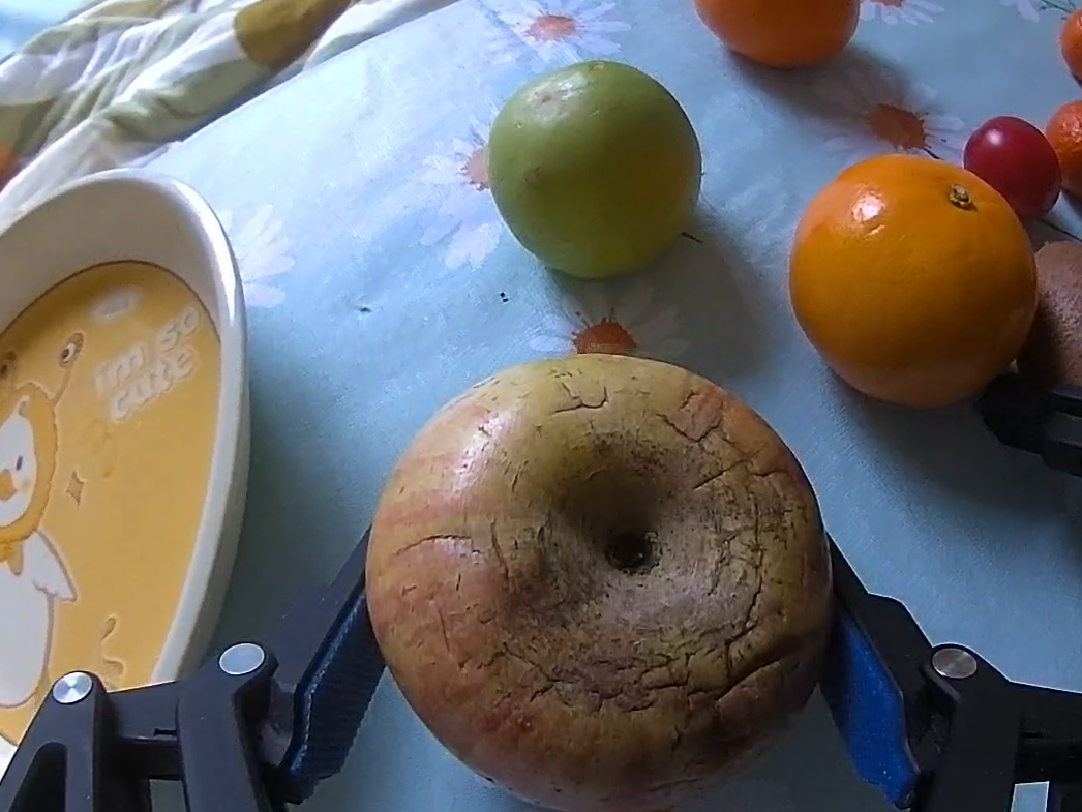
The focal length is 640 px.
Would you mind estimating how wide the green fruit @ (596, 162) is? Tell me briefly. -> Something like 5 cm.
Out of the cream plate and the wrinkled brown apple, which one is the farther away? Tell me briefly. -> The cream plate, I'd say.
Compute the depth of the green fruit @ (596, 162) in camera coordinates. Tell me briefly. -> 13 cm.
